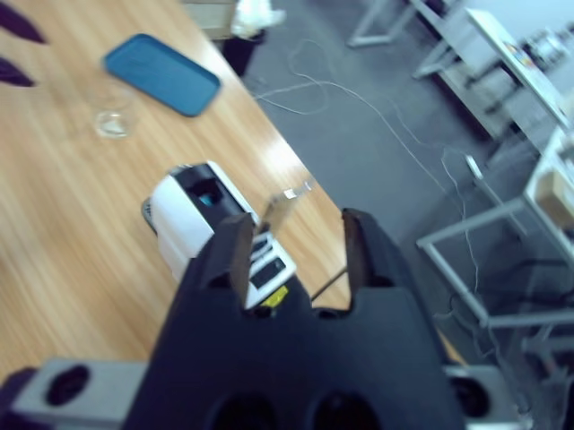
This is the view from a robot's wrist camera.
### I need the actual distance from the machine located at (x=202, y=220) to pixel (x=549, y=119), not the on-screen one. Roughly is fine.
About 4.3 meters apart.

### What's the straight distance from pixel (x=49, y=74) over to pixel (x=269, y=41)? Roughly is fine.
2.0 meters or so.

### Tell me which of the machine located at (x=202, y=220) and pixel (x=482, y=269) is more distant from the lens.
Pixel (x=482, y=269), it's more distant.

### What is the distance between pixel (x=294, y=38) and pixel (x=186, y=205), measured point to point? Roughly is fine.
It comes to 2.5 meters.

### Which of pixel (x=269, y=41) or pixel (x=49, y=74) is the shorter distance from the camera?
It looks like pixel (x=49, y=74) is nearer.

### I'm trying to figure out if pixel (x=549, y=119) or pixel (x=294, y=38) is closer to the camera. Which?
pixel (x=294, y=38)

